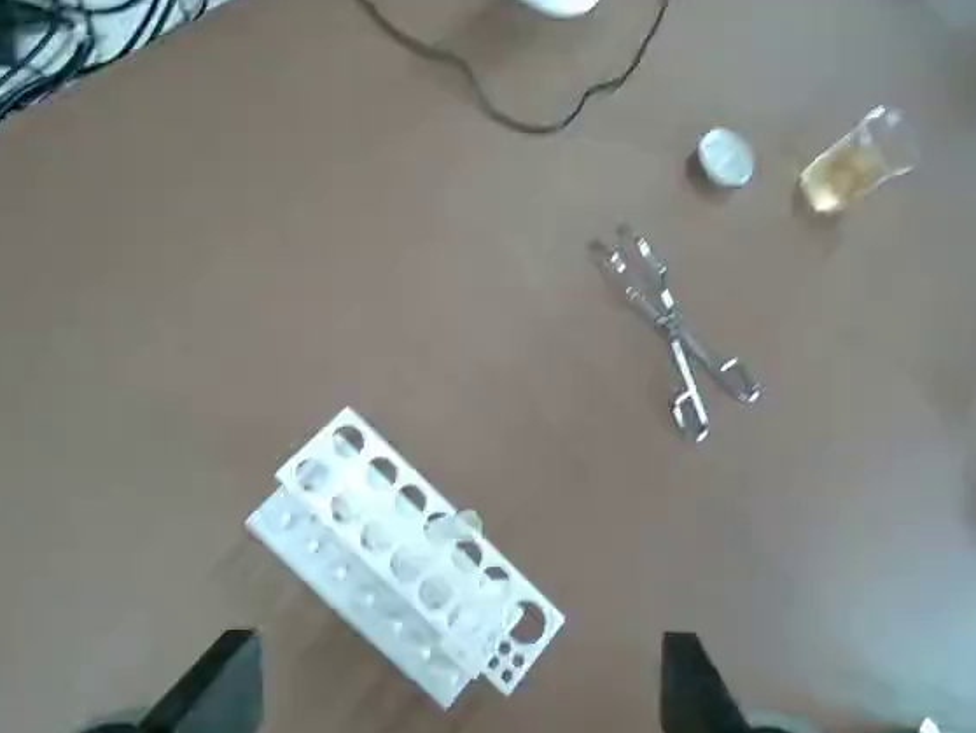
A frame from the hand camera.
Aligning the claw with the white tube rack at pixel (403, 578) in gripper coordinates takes 65 millimeters left and 95 millimeters down.
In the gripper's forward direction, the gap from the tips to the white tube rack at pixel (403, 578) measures 298 millimeters.
